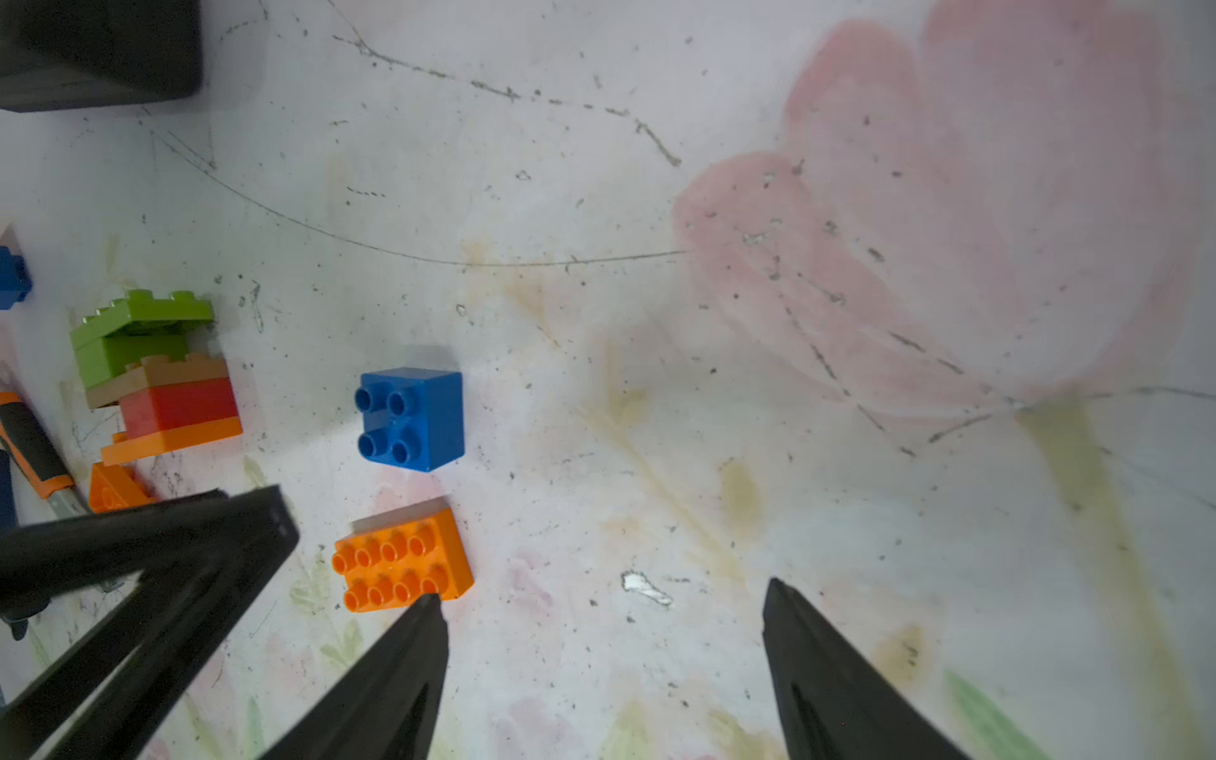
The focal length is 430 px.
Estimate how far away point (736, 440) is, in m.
0.129
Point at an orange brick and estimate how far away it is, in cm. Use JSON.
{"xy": [399, 563], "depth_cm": 17.7}
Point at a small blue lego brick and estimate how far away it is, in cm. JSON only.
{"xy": [411, 402], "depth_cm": 14.8}
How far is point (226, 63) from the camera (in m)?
0.195
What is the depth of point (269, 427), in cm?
21.5
